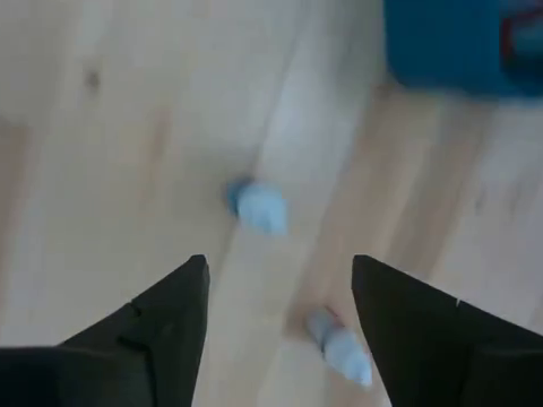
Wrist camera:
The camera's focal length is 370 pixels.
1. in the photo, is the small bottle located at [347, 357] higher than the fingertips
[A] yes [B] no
[B]
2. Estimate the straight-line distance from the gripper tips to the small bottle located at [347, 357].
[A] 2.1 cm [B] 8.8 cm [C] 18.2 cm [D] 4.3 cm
[B]
